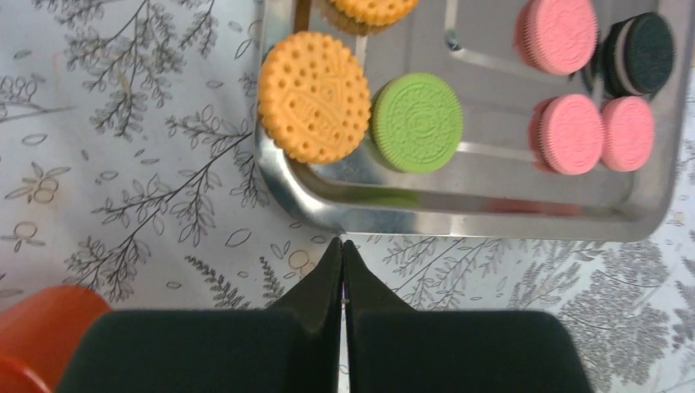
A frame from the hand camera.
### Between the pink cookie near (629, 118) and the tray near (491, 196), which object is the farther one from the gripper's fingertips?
The pink cookie

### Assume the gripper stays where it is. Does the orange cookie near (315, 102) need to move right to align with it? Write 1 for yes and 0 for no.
1

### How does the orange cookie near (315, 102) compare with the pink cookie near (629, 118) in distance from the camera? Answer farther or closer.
Closer

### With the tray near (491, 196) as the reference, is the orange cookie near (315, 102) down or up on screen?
Up

